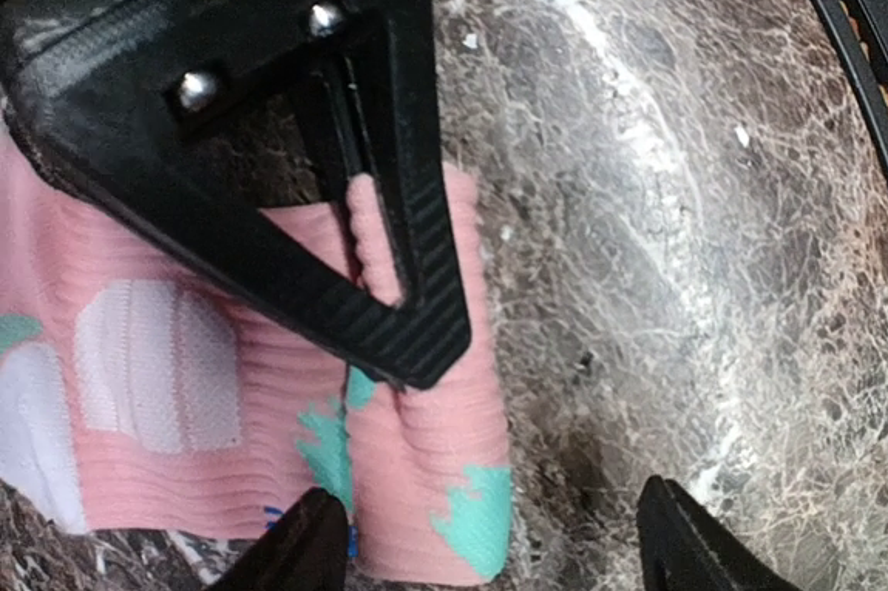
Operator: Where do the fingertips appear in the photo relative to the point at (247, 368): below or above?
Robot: below
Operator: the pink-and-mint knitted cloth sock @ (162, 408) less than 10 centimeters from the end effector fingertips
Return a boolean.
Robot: true
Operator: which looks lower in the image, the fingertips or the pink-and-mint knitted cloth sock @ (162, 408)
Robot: the fingertips
